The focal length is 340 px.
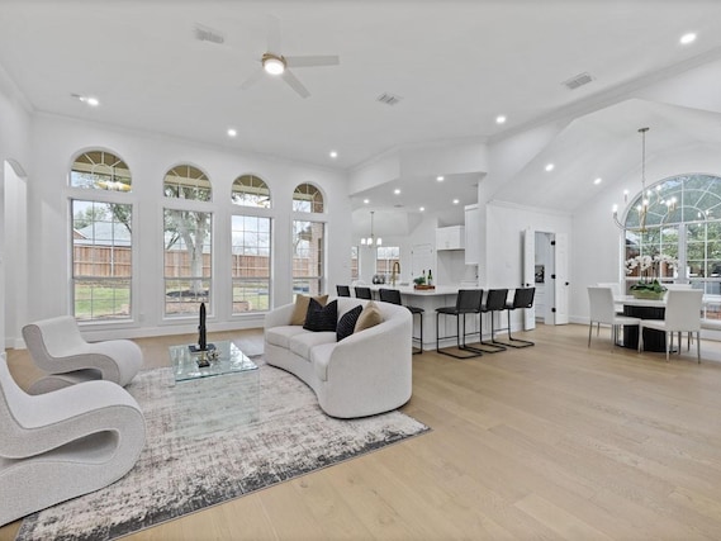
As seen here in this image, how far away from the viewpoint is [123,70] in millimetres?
3913

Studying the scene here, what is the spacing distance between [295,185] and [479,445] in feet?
20.4

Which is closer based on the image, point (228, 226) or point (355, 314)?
point (355, 314)

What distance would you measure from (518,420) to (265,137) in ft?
18.6

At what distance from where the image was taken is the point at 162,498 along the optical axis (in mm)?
1766

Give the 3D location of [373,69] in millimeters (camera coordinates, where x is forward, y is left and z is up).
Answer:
(3983, -136, 2331)

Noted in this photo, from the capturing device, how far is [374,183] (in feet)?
23.6

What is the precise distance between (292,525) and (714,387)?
4518 millimetres

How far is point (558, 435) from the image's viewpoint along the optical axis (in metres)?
2.62

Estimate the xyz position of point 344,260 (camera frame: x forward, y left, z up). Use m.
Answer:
(7.96, 0.40, 0.24)

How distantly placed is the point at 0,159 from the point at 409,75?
5.09m

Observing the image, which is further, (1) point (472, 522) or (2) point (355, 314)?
(2) point (355, 314)

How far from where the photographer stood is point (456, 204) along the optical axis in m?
8.88

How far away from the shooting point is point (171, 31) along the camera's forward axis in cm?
325

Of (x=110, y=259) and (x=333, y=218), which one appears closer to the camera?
(x=110, y=259)

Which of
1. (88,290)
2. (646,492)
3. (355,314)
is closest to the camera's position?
(646,492)

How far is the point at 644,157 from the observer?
23.1 ft

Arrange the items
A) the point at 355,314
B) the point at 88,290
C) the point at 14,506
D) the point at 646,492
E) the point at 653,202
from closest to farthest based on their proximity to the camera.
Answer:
the point at 14,506
the point at 646,492
the point at 355,314
the point at 88,290
the point at 653,202

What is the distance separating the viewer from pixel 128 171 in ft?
18.6

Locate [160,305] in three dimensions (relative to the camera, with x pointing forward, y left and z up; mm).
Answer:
(5889, 3549, -627)

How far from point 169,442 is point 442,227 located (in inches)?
364

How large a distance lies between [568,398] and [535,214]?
16.5ft

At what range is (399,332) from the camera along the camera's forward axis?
9.55 ft
